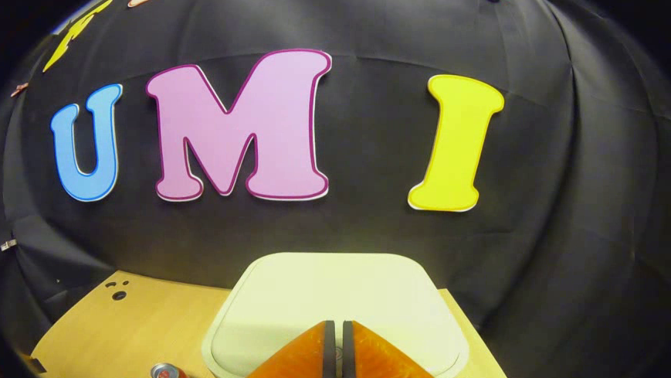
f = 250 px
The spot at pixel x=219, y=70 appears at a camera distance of 35.1 centimeters.
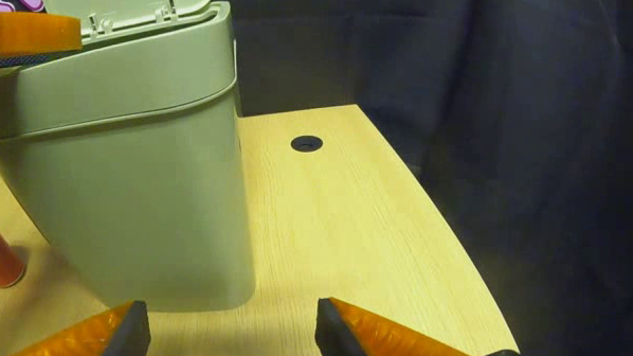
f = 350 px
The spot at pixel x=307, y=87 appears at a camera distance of 61.3 centimeters.
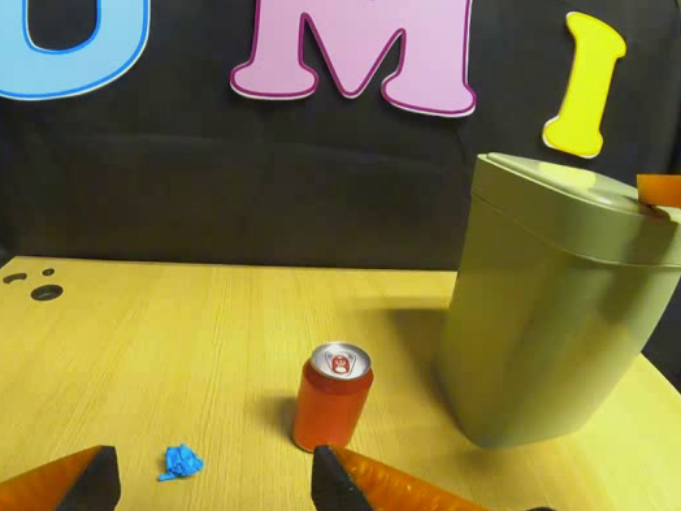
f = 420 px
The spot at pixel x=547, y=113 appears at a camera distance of 61.5 centimeters.
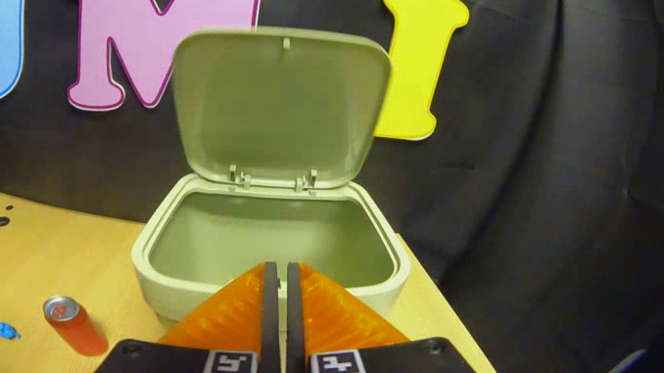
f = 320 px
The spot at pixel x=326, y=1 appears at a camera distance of 38.9 centimeters.
